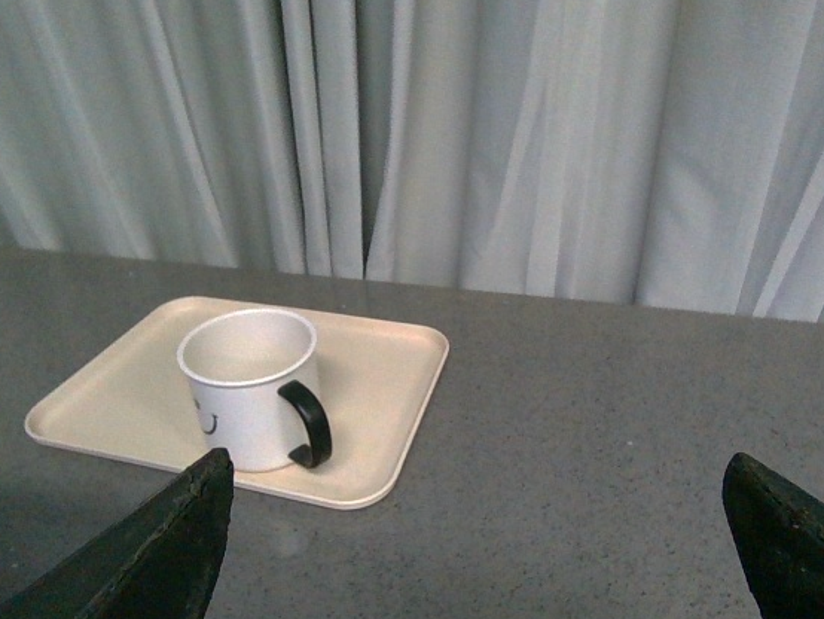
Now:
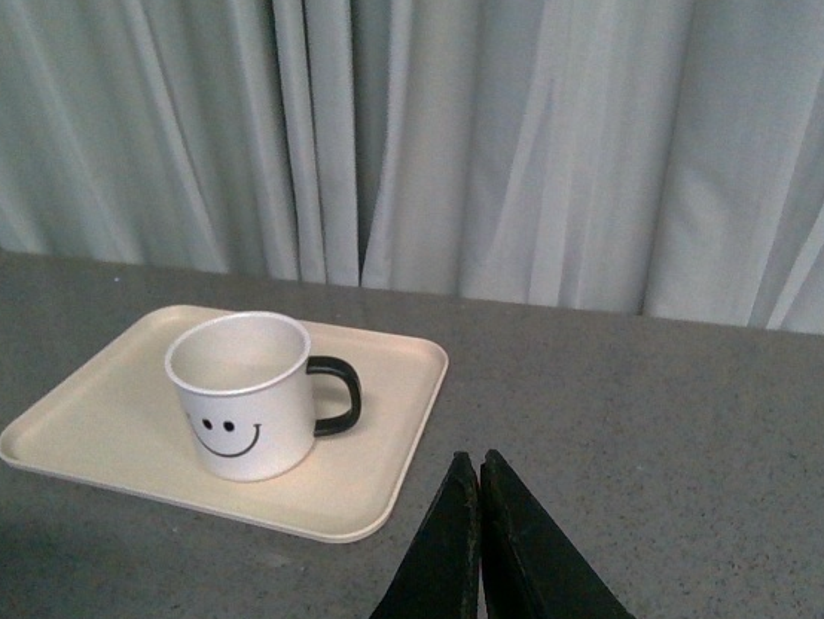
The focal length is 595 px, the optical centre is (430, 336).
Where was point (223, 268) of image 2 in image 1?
[233, 262]
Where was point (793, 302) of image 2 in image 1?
[778, 291]
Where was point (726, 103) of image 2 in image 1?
[710, 100]
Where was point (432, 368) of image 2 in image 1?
[433, 353]
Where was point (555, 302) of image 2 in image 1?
[551, 292]
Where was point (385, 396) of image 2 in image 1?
[389, 379]
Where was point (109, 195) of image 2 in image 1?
[123, 193]
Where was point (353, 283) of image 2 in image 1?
[357, 275]
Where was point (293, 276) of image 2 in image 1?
[300, 269]
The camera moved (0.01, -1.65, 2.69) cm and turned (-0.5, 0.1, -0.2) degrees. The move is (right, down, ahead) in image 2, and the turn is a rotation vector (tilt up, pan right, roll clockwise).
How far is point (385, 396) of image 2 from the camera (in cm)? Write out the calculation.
In image 1: (389, 379)
Lens distortion: small
Without the rotation = (389, 379) rotated by (0.5, -0.1, 0.2) degrees = (388, 374)
Disparity in y = 374 − 396 = -22 px
Pixels from centre = 374 − 336 = 38 px
Depth = (focal length × move down − pixels from centre × move ahead) ÷ disparity = (595 × (-1.65) − 38 × 2.69) ÷ (-22) = (-981.75 − 102.22) ÷ (-22) = -1083.97 ÷ (-22) = 49.3 cm
